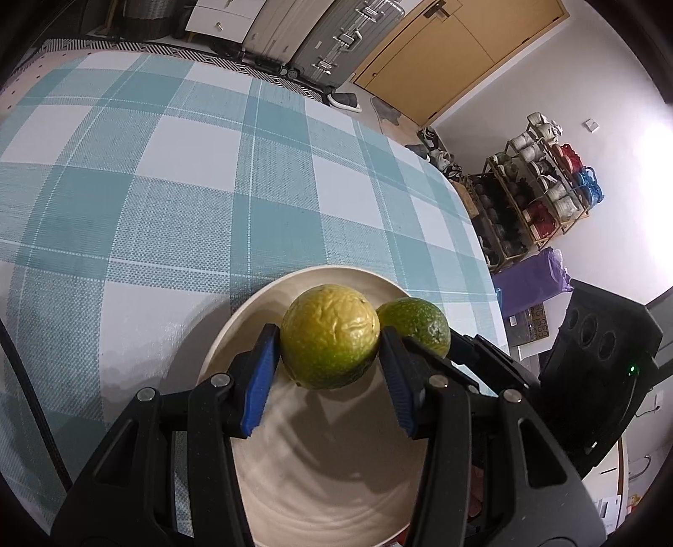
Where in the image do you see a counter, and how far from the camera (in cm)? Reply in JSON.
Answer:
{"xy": [147, 189], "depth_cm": 13.2}

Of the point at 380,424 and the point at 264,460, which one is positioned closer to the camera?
the point at 264,460

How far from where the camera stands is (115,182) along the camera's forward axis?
0.390 ft

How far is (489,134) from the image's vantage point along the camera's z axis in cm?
162.2

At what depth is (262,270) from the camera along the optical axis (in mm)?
161

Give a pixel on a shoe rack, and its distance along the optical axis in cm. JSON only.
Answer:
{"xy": [534, 202], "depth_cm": 114.7}

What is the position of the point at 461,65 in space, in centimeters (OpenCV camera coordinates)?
(108.3, -163.2, 145.2)

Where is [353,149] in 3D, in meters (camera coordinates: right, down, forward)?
(0.028, -0.136, 0.288)

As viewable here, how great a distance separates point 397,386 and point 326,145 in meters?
0.247

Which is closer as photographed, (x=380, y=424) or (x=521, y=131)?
(x=380, y=424)

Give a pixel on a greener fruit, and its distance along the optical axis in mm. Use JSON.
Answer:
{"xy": [417, 322], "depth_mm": 135}

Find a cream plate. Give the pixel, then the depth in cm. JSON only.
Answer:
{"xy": [236, 328], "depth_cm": 11.6}

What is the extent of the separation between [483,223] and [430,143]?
837mm

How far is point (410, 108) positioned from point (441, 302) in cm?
227.6

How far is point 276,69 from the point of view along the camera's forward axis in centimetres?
109.6

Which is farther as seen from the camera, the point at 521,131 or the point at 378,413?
the point at 521,131

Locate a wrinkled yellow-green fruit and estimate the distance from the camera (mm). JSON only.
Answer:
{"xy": [330, 337], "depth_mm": 99}

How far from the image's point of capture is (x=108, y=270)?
103 millimetres

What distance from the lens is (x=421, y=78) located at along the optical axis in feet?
5.354

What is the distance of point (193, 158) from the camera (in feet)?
0.529

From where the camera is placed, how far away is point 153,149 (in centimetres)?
14.3

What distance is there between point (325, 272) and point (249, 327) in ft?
0.183
